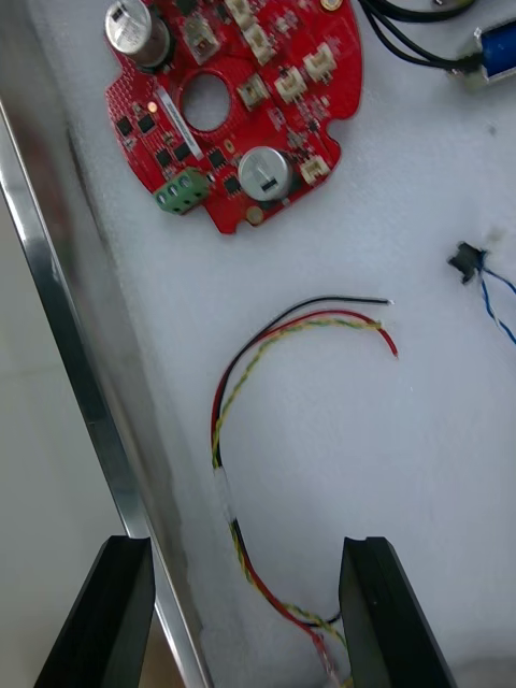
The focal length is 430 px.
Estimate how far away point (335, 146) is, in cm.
14.0
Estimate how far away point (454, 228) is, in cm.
15.0
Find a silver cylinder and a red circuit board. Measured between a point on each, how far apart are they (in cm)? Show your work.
Silver cylinder: pixel (131, 29), depth ~ 12.9 cm
Red circuit board: pixel (300, 130), depth ~ 14.0 cm
Gap in the image plane ~ 5.9 cm
Depth gap = 14.0 - 12.9 = 1.1 cm
Straight-line distance = sqrt(gap in the image plane**2 + depth gap**2) = sqrt(5.9**2 + 1.1**2) = 6.0 cm
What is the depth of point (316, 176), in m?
0.144
